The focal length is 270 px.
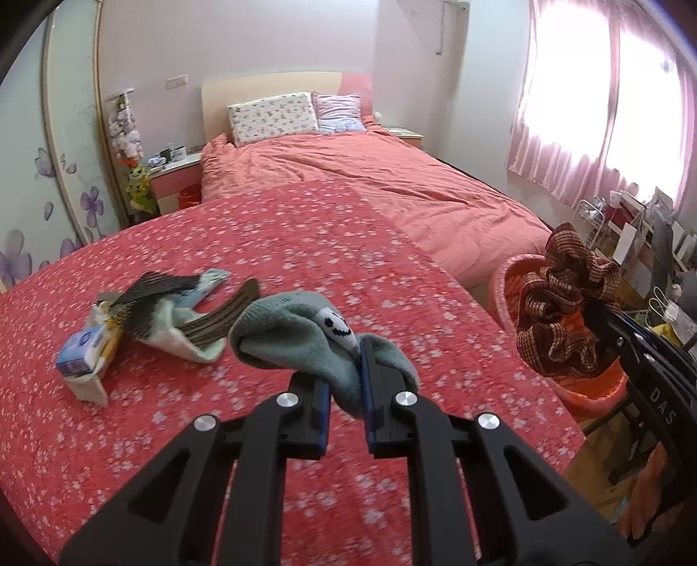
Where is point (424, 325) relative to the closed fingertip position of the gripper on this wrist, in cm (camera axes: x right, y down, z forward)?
(6.9, 0.1, 10.3)

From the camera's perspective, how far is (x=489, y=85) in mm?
1773

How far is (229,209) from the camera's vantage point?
38.3 cm

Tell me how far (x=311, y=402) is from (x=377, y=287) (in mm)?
198

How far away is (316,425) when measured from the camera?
69 millimetres

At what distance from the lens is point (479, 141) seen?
85.93 inches

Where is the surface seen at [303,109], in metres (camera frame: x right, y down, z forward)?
(-0.322, -1.292, 1.648)

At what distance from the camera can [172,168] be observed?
137.3 cm

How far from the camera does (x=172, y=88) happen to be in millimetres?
1213

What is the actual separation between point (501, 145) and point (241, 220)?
8.558ft

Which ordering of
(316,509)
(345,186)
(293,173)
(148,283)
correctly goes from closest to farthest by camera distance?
(316,509), (148,283), (345,186), (293,173)

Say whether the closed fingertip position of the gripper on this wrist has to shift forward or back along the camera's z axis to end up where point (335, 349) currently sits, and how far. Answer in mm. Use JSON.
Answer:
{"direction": "back", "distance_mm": 33}

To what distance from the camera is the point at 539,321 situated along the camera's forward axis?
4.85 inches

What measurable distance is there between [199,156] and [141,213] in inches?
25.63

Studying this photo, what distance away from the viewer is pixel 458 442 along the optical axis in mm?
61

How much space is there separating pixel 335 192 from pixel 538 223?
103.5 centimetres

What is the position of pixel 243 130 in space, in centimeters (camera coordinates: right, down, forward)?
(-70.6, -105.2, 150.4)

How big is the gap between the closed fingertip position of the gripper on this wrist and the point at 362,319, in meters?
0.107

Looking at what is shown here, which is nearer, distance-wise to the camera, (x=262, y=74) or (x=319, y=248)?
(x=319, y=248)

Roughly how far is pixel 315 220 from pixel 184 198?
5.155ft

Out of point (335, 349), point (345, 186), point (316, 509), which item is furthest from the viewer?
point (345, 186)

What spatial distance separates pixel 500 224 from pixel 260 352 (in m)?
1.040

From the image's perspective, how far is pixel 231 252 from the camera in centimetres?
30.1

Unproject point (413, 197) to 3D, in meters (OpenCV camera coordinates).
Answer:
(0.265, -0.356, 1.017)

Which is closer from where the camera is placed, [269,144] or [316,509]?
[316,509]

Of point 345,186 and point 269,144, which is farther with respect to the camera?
point 269,144

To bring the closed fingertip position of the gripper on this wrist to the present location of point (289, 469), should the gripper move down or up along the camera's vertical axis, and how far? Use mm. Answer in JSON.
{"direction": "down", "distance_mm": 83}
